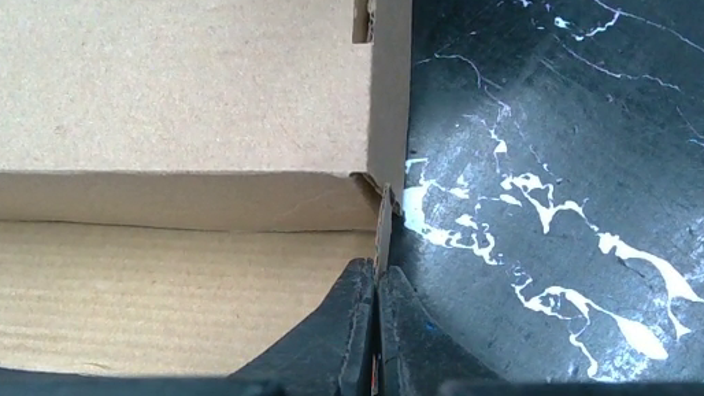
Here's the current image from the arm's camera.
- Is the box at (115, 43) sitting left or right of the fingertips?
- Left, no doubt.
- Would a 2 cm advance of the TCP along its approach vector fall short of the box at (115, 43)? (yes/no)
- Yes.
